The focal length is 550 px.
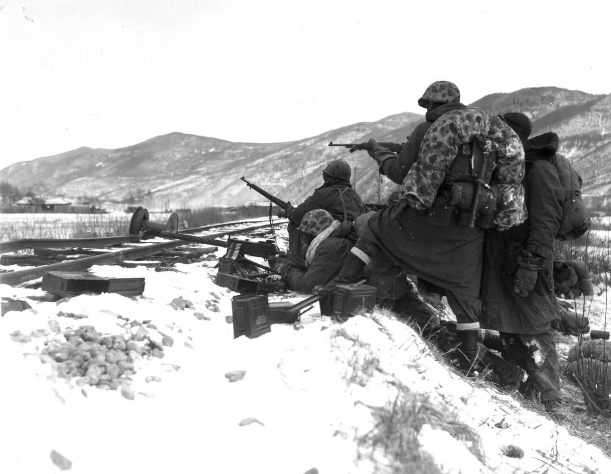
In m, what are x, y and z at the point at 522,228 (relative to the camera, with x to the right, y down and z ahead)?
(1.63, -0.07, 4.13)

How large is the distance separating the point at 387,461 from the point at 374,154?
3350mm

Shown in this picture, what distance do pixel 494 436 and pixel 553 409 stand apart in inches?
60.3

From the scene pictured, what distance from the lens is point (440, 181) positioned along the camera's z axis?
3.89 meters

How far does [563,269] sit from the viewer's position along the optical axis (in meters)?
4.66

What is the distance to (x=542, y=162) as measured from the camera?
4147mm

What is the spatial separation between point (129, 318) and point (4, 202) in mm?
25102

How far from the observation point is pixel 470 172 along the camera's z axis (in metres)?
3.90

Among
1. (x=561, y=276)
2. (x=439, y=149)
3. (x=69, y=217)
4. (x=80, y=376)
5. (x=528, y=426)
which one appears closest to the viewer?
(x=80, y=376)

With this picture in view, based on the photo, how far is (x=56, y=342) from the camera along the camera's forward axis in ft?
7.90

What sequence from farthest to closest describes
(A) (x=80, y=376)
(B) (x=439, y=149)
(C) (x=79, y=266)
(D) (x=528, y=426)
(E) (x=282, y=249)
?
(E) (x=282, y=249), (C) (x=79, y=266), (B) (x=439, y=149), (D) (x=528, y=426), (A) (x=80, y=376)

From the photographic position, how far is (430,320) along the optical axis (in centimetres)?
455

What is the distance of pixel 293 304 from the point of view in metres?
3.62

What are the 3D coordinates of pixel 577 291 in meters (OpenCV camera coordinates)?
(2.49, 0.49, 5.05)

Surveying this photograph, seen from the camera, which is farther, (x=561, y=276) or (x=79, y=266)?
(x=79, y=266)

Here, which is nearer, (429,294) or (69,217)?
(429,294)

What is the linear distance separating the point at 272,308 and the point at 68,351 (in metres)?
1.35

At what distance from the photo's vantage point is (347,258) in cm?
477

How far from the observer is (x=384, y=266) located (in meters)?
4.41

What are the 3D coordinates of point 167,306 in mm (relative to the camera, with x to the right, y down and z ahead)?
(-897, 453, 3582)

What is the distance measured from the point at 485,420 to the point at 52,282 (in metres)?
2.60

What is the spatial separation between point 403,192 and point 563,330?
147 inches

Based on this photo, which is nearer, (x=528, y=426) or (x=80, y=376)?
(x=80, y=376)
